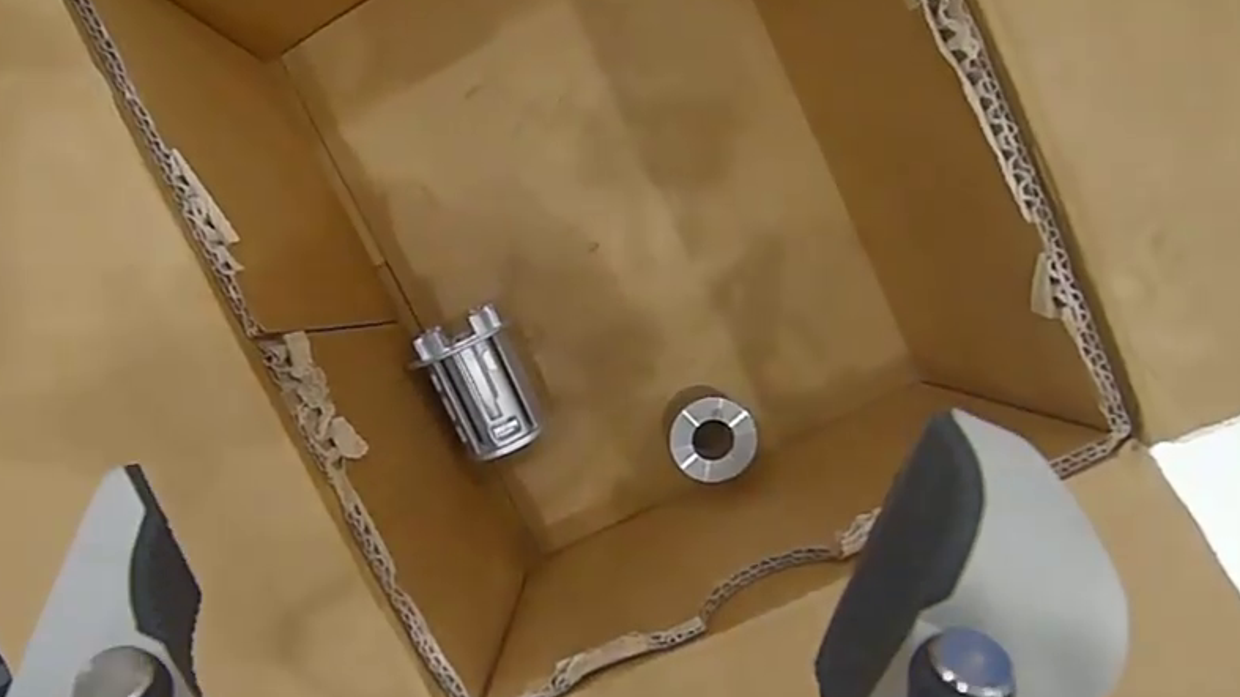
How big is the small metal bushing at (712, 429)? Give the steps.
Actual size ≈ 4.0 cm
Opposite edges: (712, 391), (712, 483)
Size in the image = 483 - 391 = 92 px
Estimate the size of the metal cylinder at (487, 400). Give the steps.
Actual size ≈ 5.9 cm
Opposite edges: (456, 336), (514, 453)
Size in the image = √((514 - 456)² + (453 - 336)²) = 131 px
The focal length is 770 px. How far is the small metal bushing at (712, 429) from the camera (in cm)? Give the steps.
Distance from the camera = focal length · actual size / size in the image = 770 · 4.0 / 92 = 33.5 cm
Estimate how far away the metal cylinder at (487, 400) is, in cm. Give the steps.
Distance from the camera = focal length · actual size / size in the image = 770 · 5.9 / 131 = 34.7 cm
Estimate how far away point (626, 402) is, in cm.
38.9
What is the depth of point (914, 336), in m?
0.35
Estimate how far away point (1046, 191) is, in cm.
21.0
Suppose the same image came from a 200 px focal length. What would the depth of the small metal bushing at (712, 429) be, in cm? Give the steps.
Distance from the camera = focal length · actual size / size in the image = 200 · 4.0 / 92 = 8.7 cm
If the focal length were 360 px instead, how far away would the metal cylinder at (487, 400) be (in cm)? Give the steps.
Distance from the camera = focal length · actual size / size in the image = 360 · 5.9 / 131 = 16.2 cm
